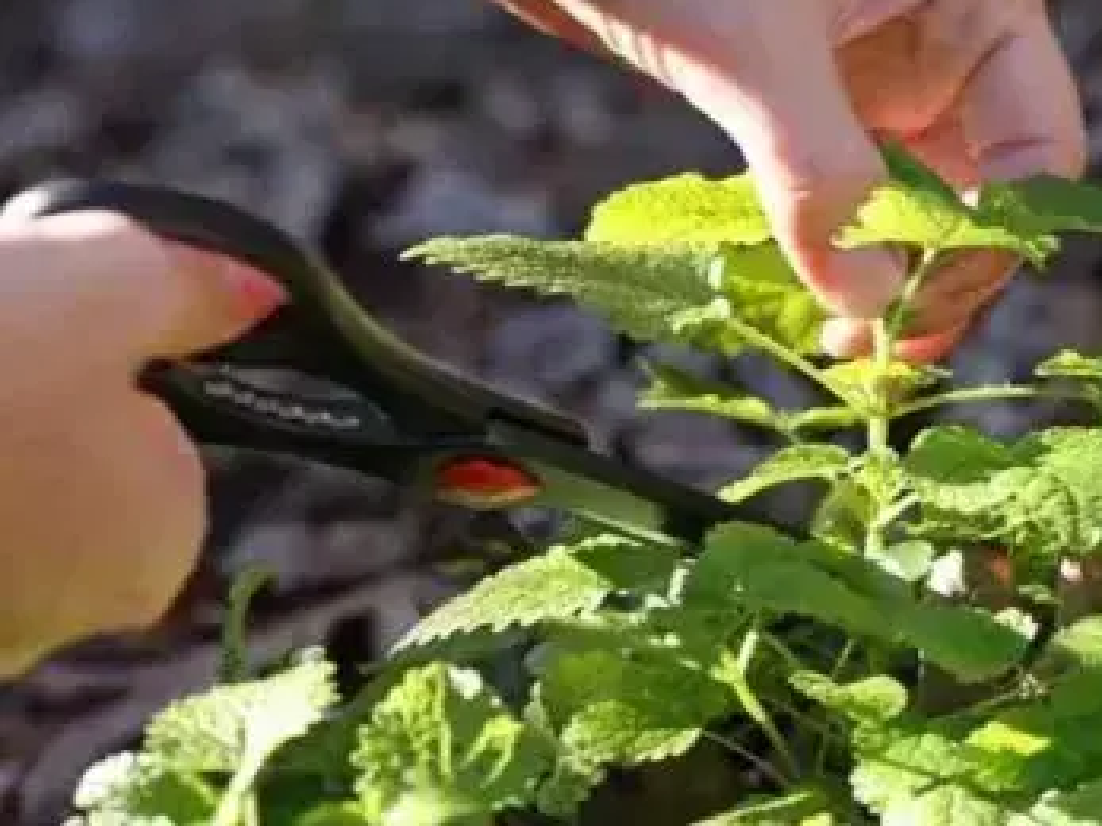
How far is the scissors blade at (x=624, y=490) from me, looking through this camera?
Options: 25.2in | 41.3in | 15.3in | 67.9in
41.3in
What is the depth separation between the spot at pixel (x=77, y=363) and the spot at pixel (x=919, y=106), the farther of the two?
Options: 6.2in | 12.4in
12.4in
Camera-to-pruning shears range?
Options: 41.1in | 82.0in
41.1in
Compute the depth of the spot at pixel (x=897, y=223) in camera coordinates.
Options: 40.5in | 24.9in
40.5in
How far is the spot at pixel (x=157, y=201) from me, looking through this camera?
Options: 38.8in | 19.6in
38.8in
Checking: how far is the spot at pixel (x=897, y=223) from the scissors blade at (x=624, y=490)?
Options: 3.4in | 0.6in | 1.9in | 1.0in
3.4in
